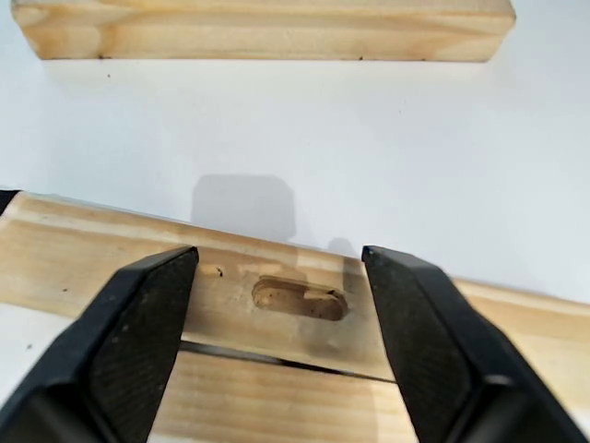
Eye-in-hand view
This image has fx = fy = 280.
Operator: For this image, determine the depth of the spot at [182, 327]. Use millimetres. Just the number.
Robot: 86
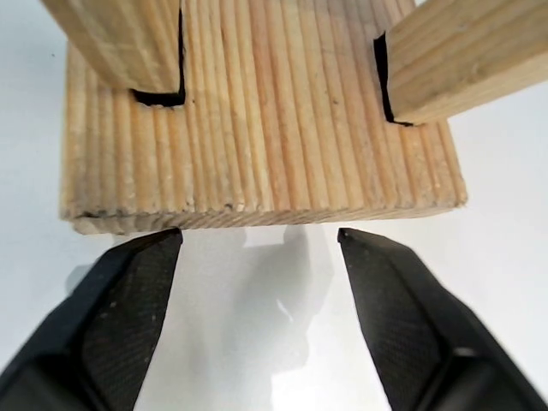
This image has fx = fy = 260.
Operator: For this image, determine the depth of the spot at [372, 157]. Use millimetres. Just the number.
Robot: 99
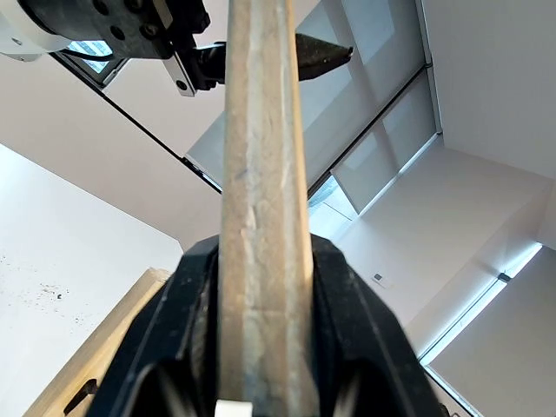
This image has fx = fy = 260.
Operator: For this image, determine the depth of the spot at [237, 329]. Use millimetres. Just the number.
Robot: 64
